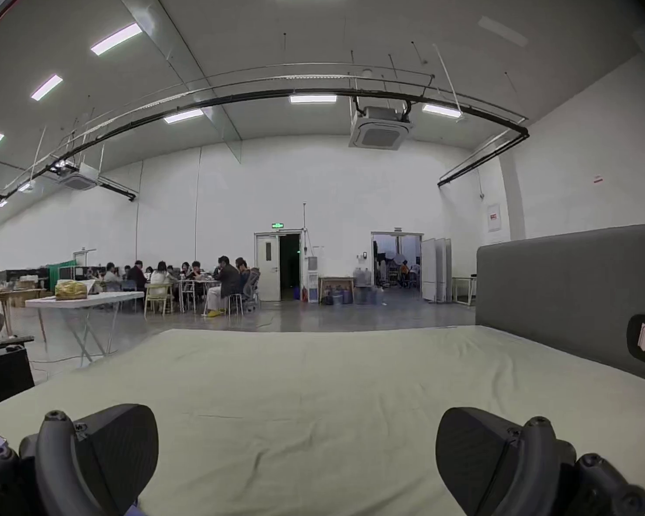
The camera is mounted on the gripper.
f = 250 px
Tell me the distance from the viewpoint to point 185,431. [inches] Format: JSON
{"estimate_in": 14.5}

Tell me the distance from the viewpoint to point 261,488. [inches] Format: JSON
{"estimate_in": 9.9}

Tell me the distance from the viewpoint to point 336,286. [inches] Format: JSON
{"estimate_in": 275.3}

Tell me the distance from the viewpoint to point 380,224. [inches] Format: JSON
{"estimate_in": 301.5}

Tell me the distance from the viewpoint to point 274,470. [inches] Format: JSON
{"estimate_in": 11.7}

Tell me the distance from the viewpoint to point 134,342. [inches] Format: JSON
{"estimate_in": 98.4}

